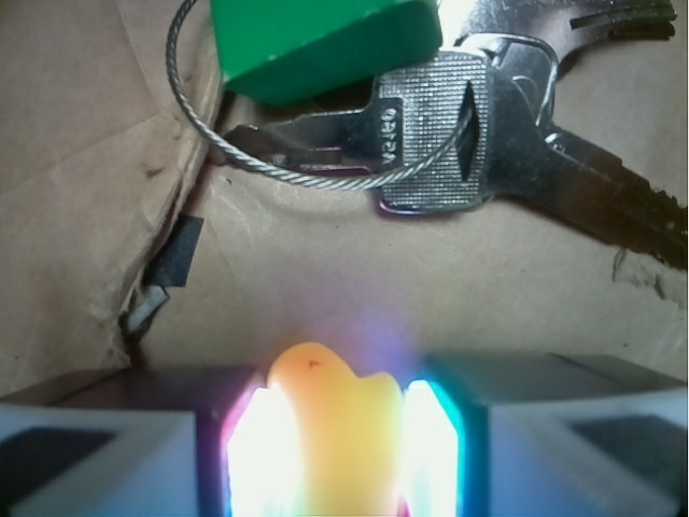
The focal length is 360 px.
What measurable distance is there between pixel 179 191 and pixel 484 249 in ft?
0.18

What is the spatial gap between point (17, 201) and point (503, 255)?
3.77 inches

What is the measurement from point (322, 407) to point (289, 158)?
0.149 ft

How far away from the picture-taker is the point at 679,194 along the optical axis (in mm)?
61

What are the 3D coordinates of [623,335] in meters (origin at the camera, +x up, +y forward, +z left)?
(-0.014, 0.063, -0.056)

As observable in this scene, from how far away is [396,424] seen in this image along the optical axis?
6.6 centimetres

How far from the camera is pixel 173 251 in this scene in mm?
66

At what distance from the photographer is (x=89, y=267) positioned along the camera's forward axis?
0.06m

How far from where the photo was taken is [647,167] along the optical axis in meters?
0.06

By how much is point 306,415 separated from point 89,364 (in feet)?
0.14

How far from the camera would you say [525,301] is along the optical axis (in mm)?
65

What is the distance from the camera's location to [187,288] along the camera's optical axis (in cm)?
6.7

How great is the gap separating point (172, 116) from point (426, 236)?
52 mm

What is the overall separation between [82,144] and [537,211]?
0.287 ft

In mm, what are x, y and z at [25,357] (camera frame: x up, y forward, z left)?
(-19, 66, 61)

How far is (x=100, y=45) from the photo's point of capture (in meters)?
0.07

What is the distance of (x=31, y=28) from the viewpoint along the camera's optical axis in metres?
0.07

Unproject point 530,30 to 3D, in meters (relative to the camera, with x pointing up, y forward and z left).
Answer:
(0.040, 0.057, -0.035)
